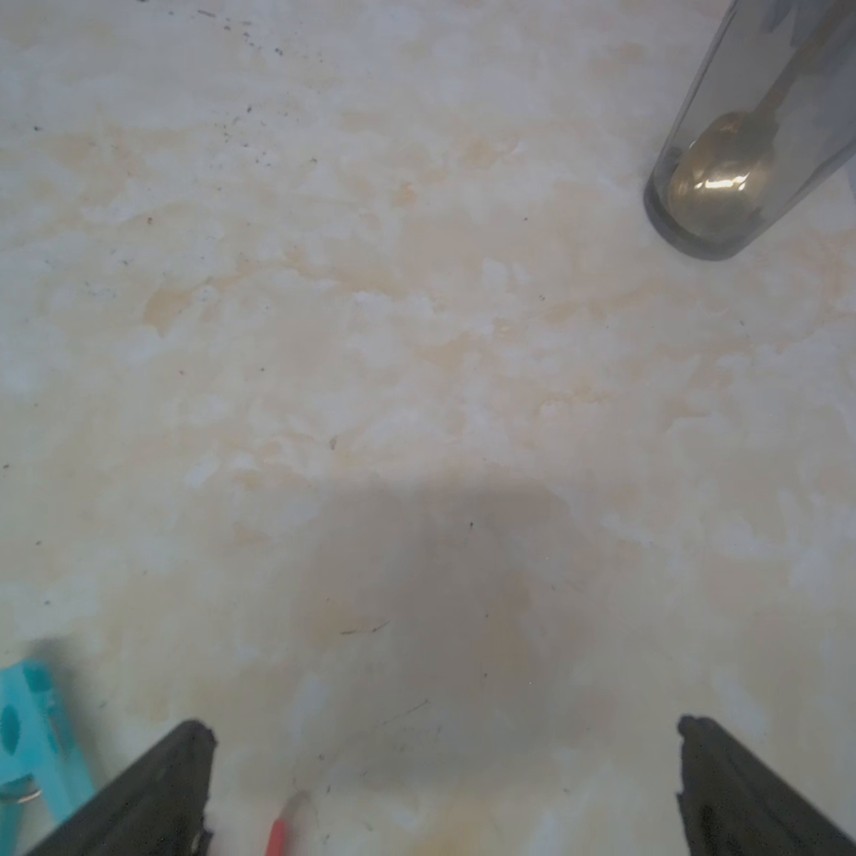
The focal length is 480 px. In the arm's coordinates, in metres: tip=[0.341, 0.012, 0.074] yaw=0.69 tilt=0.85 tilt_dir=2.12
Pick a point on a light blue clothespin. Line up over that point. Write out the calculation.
Light blue clothespin: at (28, 759)
Where the gripper would land: (421, 691)
Gap right in the image ≈ -0.104 m
Gap up in the image ≈ -0.014 m
Image right, in the arm's axes = (cos(yaw), sin(yaw)) = (cos(0.69), sin(0.69)) = (0.771, 0.637)
Image up, in the arm's axes = (-sin(yaw), cos(yaw)) = (-0.637, 0.771)
Move = gap right · image right + gap up · image up = -0.104 · (0.771, 0.637) + (-0.014) · (-0.637, 0.771) = (-0.071, -0.077) m
Target = tip + move = (0.341, 0.012) + (-0.071, -0.077) = (0.270, -0.065) m
Distance to move = √((-0.071)² + (-0.077)²) = 0.105 m
Already lined up (within 0.02 m)? 0.105 ≥ 0.02, so no
